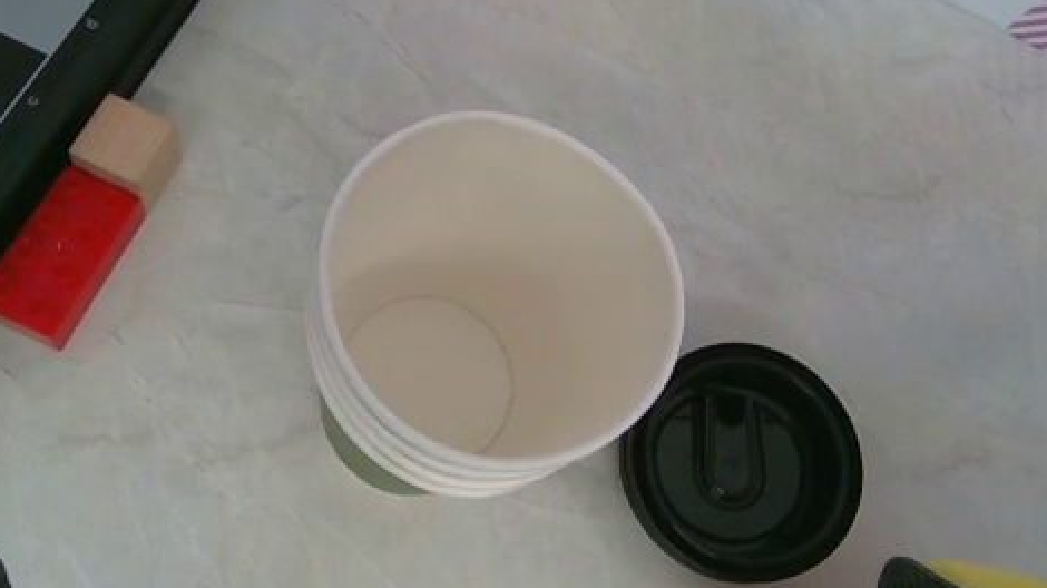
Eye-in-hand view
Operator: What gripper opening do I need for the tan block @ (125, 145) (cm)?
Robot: Roughly 3.6 cm.
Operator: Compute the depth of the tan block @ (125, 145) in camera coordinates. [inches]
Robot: 13.1 in from the camera.
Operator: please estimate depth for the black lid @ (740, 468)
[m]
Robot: It's roughly 0.347 m from the lens.
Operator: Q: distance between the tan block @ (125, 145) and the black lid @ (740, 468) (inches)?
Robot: Roughly 10.7 in in a straight line.
